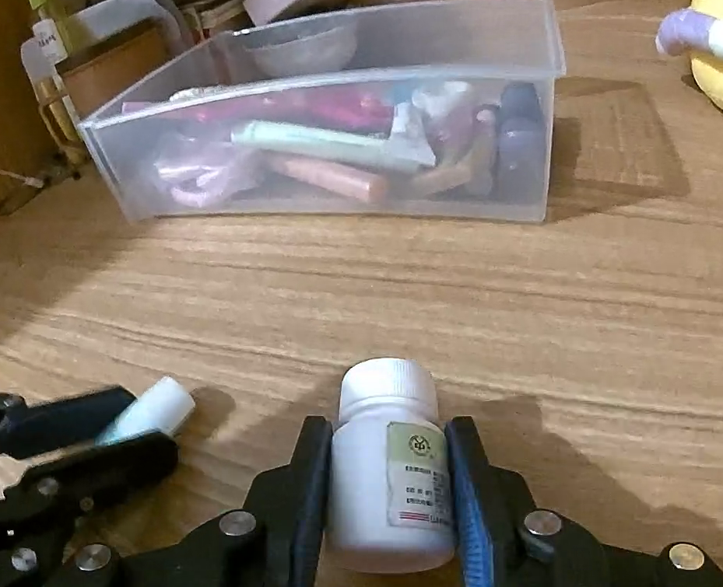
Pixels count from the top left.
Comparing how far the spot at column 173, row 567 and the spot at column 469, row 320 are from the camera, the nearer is the spot at column 173, row 567.
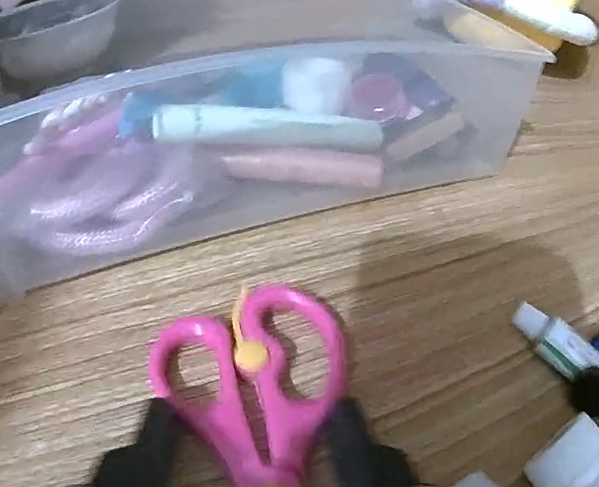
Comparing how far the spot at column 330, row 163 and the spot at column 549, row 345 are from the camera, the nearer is the spot at column 549, row 345.
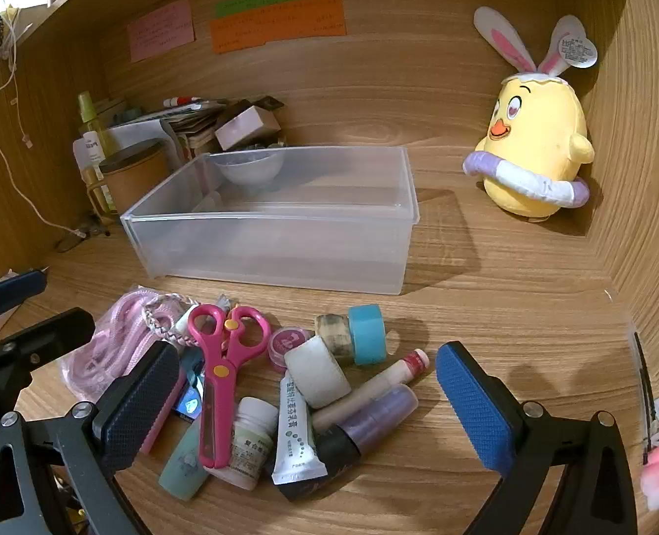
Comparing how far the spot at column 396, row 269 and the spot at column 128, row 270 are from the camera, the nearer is the spot at column 396, row 269.
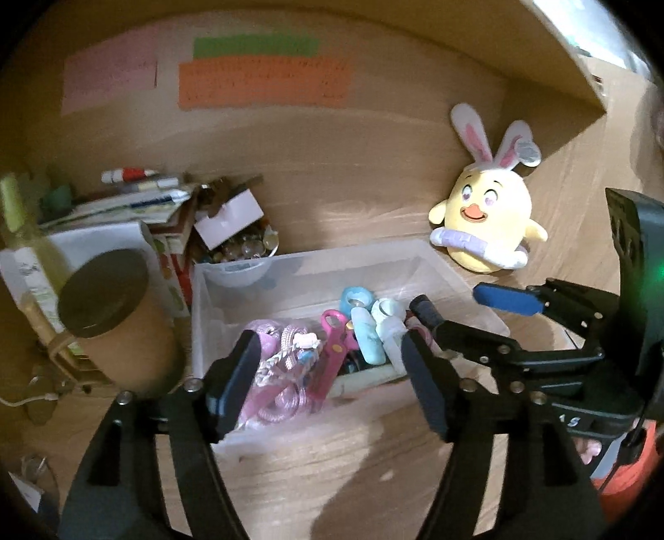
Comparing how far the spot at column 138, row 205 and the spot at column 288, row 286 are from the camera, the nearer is the spot at column 138, row 205.
